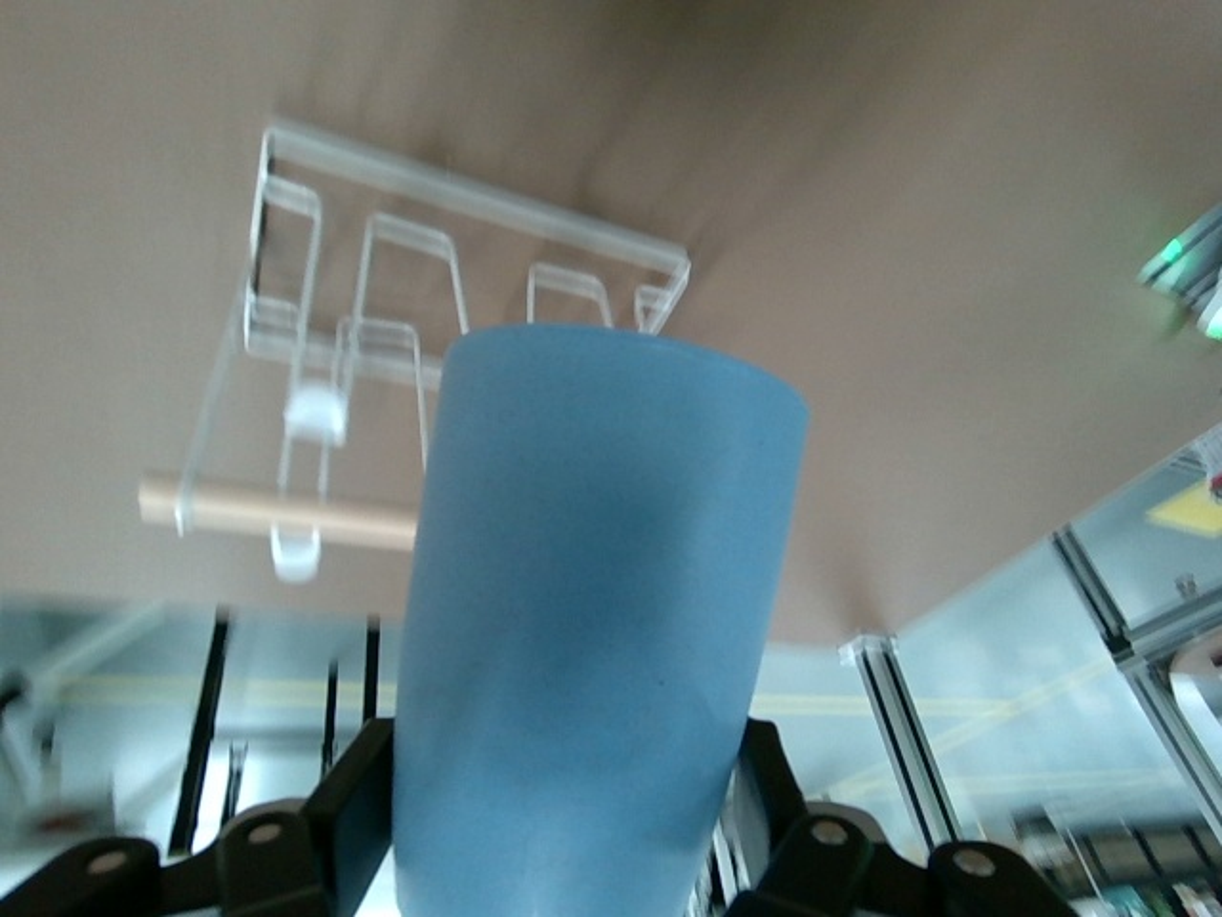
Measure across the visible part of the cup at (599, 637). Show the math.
Actual size ~ 6.4 cm
Edges: (406, 605), (759, 664)
Size in pixels = sqrt((759 - 406)**2 + (664 - 605)**2) = 358 px
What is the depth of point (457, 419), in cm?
12.6
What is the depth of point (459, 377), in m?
0.13
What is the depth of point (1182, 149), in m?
0.42
